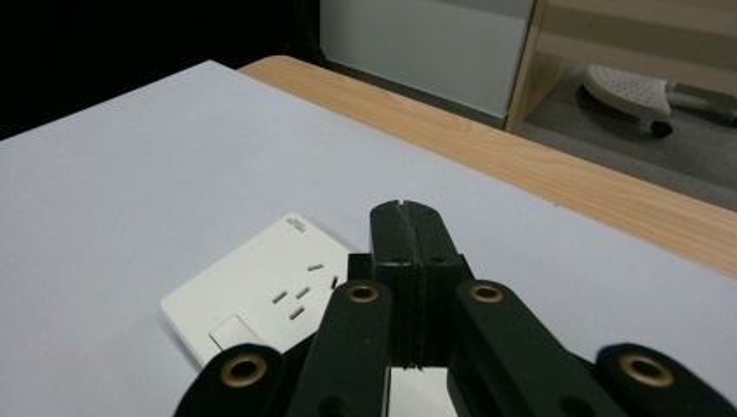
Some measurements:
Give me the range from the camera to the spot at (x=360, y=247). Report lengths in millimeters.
232 mm
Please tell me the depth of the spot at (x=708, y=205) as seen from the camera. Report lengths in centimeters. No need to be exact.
28 cm
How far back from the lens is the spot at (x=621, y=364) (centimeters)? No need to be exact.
6 cm
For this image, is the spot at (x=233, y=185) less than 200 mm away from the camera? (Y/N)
N
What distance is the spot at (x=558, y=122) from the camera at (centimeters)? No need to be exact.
150 cm
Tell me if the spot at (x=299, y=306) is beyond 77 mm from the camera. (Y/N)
Y
